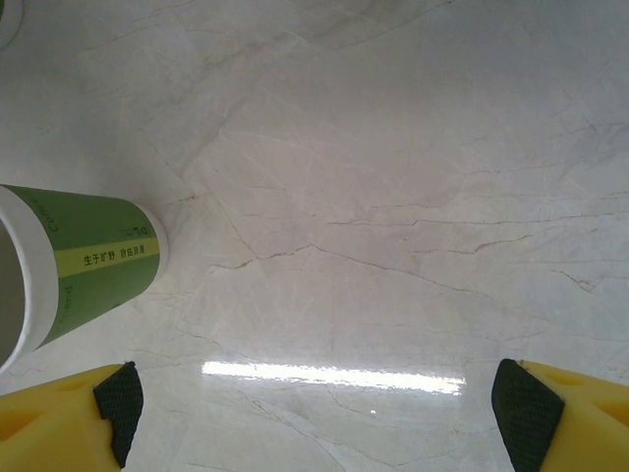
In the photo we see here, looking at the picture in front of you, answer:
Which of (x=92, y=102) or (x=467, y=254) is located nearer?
(x=467, y=254)

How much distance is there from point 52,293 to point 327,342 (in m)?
0.145

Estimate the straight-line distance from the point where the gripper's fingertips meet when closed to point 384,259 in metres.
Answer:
0.134

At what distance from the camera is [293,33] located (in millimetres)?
218

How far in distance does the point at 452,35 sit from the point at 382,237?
111mm

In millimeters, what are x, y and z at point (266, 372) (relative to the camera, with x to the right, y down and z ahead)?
(-27, 86, 246)

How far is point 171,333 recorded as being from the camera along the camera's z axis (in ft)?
0.858

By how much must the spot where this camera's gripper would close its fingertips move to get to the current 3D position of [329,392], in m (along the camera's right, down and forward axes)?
(0.011, 0.060, 0.143)

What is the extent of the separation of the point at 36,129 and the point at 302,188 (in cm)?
20.2

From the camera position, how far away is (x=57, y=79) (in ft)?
0.866

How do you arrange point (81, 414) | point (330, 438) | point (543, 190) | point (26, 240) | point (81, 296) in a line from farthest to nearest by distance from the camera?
point (330, 438) > point (543, 190) > point (81, 296) > point (26, 240) > point (81, 414)

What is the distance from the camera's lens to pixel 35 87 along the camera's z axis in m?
0.269

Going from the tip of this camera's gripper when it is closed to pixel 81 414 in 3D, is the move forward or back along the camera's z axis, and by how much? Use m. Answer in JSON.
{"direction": "back", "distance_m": 0.022}

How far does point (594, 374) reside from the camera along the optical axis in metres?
0.197

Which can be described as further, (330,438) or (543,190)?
(330,438)

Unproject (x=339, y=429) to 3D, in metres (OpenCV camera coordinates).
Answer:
(0.018, 0.118, 0.237)

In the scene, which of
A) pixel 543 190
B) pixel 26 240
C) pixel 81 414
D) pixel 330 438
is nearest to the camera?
pixel 81 414

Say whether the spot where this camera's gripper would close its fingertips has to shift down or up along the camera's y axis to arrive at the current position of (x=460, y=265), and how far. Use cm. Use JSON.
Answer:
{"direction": "up", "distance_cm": 2.0}

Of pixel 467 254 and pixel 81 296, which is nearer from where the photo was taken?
pixel 81 296

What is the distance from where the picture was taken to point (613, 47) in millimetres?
180

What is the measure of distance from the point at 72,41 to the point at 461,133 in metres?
0.258

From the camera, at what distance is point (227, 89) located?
0.232 metres

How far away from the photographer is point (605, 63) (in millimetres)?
181

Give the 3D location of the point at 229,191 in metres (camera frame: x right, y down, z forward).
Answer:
(-0.050, -0.028, 0.239)

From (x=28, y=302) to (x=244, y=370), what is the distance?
13.6 cm

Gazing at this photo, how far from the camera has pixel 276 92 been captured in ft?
0.737

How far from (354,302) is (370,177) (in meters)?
0.072
